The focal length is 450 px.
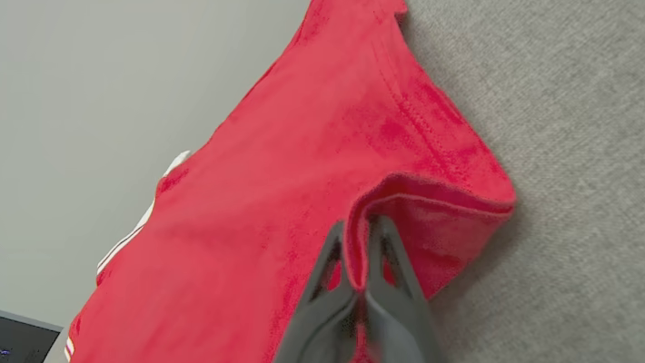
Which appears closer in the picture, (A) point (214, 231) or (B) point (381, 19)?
(B) point (381, 19)

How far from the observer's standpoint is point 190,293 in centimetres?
25.8

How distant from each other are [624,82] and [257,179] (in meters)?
0.18

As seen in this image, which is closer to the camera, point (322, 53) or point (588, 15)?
point (588, 15)

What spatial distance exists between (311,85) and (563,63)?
0.16 metres

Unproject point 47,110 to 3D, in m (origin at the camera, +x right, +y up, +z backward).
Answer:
(-0.441, 0.114, -0.749)

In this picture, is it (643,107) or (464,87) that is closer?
(643,107)

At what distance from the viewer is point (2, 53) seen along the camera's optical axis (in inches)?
27.13

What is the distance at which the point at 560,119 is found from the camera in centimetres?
12.8

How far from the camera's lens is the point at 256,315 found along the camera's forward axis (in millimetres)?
195

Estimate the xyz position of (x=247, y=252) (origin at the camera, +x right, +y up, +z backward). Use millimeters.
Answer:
(-37, -36, -226)

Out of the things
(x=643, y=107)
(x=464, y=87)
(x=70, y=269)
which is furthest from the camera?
(x=70, y=269)

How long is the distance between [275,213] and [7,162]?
0.79 meters

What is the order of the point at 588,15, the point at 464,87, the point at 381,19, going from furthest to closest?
the point at 381,19, the point at 464,87, the point at 588,15

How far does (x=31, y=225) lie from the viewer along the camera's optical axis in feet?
2.92

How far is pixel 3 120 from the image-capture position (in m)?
0.75

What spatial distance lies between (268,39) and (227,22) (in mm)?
64

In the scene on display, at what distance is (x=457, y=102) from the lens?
0.542 ft

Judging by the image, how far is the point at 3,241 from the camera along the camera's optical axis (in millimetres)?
908

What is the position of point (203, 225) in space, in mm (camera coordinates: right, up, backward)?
(-73, -27, -279)

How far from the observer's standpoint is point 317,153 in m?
0.22

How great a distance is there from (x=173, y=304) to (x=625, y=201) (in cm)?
24.0

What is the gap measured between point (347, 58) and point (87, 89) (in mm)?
624
